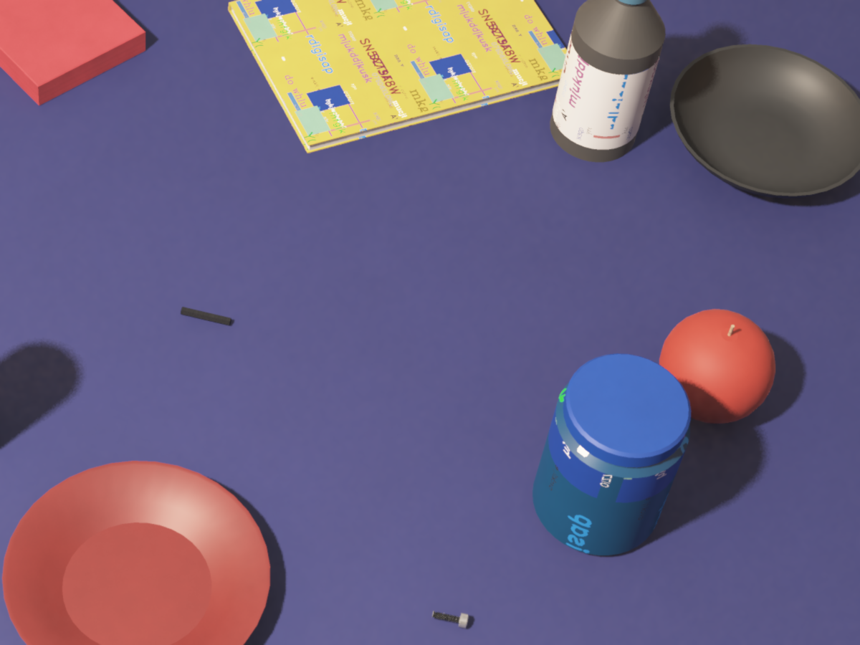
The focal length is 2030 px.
Q1. In this picture, how far from the camera is point [670, 69] in meters? Roughly is fine. Format: JSON
A1. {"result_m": 1.7}

Q2. Depth of the bolt at pixel [460, 619] from the viewer in meters? Roughly is fine. Format: JSON
A2. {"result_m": 1.3}

Q3. I want to know how far point [309, 284] is from the camera. Answer in meters. Roughly is fine. Format: JSON
A3. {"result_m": 1.5}

Q4. How far does the camera sit from the plate at pixel [136, 561] in meters? Roughly is fine. Format: JSON
A4. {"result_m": 1.3}

Q5. Which of the jar at pixel [611, 454] or point [601, 137] is the shorter distance from the camera? Format: JSON
A5. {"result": "jar at pixel [611, 454]"}

